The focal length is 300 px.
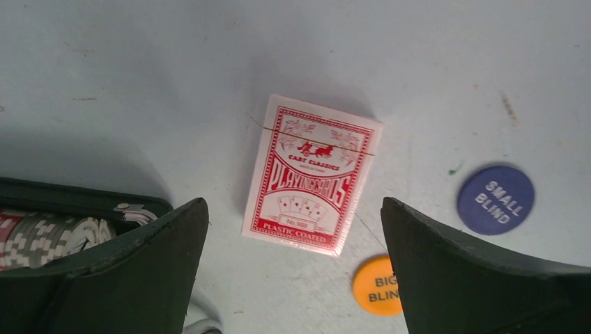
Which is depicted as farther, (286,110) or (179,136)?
(179,136)

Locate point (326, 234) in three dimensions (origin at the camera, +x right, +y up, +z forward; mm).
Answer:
(18, -42, 187)

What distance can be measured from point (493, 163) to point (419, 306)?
128mm

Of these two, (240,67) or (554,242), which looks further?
(554,242)

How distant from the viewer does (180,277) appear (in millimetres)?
113

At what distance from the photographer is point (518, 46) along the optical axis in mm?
168

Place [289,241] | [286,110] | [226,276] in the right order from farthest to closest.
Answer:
[226,276] → [289,241] → [286,110]

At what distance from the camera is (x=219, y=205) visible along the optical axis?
20.4cm

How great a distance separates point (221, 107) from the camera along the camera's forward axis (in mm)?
185

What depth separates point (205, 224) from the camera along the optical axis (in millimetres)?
144

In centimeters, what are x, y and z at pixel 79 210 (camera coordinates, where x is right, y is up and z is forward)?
(-12.5, -2.4, 17.1)

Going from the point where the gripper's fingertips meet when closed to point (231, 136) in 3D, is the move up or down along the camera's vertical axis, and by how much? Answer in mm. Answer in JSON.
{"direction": "up", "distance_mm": 38}

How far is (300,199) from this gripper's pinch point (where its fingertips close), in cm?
3.2

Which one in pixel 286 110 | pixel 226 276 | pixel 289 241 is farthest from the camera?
pixel 226 276

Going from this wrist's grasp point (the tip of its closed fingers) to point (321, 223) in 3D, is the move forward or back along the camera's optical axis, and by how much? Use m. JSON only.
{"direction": "forward", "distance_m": 0.036}

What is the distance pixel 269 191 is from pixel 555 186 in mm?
183

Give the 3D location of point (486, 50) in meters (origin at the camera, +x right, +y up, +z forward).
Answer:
(0.108, 0.067, 0.169)

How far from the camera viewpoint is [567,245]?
0.202 meters

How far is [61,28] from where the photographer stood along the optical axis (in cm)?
17.6

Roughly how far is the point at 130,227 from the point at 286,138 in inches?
4.15

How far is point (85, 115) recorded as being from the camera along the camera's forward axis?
0.190m

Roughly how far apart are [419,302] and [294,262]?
121 mm

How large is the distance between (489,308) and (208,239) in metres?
0.181

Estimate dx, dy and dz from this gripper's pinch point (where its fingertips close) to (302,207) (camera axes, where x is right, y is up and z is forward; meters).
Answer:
(0.005, -0.006, 0.033)

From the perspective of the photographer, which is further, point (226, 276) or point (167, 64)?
point (226, 276)

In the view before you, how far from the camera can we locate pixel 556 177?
0.188m
